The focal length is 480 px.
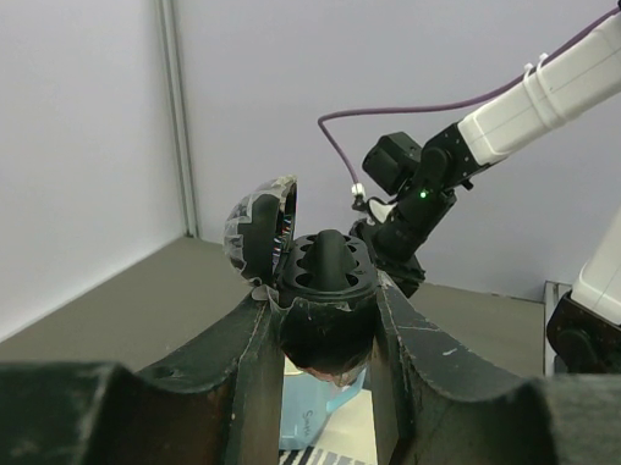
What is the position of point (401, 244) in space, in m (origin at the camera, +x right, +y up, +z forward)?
(0.115, -0.015, 0.600)

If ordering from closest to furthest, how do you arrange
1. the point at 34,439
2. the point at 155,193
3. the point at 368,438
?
the point at 34,439, the point at 368,438, the point at 155,193

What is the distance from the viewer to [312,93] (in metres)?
0.853

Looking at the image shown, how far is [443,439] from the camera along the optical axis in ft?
0.158

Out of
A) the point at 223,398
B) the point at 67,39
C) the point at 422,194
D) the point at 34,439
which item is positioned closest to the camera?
the point at 34,439

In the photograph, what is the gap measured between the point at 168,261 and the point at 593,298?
2.364ft

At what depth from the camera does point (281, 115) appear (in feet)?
2.933

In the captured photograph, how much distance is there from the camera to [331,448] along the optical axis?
0.497 metres

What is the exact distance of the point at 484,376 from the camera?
0.073 m

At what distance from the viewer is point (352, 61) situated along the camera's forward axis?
80.2 cm

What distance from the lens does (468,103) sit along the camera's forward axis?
72.0 centimetres

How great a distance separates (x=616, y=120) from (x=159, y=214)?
0.836 m

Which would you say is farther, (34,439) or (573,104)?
(573,104)

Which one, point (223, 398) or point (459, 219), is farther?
point (459, 219)

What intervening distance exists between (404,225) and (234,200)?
1.674ft

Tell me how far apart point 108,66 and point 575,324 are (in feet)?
2.630

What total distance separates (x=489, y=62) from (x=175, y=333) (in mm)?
623

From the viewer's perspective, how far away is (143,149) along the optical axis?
3.042ft

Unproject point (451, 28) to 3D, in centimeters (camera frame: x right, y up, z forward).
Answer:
(21.7, 31.4, 71.9)

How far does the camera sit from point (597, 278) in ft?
1.468

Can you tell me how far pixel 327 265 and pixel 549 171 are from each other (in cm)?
73.4

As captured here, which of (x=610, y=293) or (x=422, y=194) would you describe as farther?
(x=422, y=194)

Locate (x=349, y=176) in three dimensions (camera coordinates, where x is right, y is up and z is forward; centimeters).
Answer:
(7.1, 10.5, 88.4)
